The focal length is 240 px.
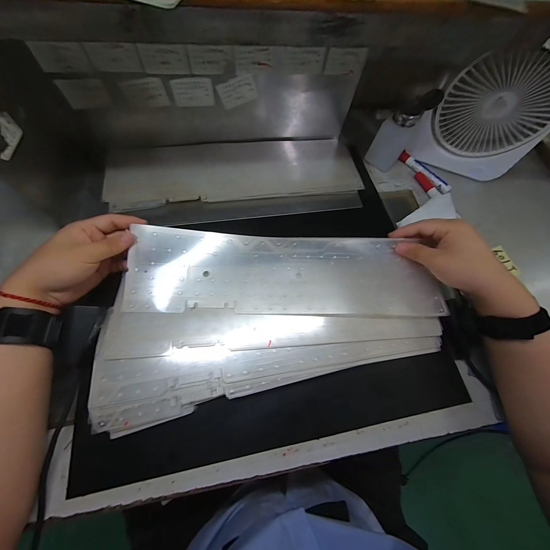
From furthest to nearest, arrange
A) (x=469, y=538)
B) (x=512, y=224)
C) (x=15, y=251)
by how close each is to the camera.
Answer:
1. (x=469, y=538)
2. (x=512, y=224)
3. (x=15, y=251)

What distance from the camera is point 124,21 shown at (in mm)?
186

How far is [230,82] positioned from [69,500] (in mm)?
555

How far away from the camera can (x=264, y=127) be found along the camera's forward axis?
42.1 cm

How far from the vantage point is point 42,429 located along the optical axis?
24.7 cm

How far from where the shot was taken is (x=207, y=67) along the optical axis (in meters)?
0.338

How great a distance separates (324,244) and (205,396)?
248 millimetres

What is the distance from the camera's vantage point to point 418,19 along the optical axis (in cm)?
21.4

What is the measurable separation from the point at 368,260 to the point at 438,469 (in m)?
1.211

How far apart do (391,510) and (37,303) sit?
63.9 centimetres

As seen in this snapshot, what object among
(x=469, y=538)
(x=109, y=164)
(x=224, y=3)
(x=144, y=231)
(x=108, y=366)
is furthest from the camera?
(x=469, y=538)

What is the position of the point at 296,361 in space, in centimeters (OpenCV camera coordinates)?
(2.6, 10.4, 28.5)

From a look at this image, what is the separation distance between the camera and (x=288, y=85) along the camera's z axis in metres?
0.374

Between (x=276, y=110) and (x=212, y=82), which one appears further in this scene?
(x=276, y=110)

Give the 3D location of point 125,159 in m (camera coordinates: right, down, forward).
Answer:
(-0.261, -0.201, 0.413)

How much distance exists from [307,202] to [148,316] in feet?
1.013

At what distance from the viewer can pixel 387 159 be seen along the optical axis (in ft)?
1.476

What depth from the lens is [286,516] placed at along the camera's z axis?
0.298m

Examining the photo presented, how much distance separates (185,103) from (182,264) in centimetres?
26.4

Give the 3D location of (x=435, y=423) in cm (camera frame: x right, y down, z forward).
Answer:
(20.5, 18.9, 30.2)

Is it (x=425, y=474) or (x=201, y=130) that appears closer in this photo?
(x=201, y=130)

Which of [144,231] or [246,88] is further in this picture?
[246,88]

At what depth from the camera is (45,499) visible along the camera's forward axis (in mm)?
237
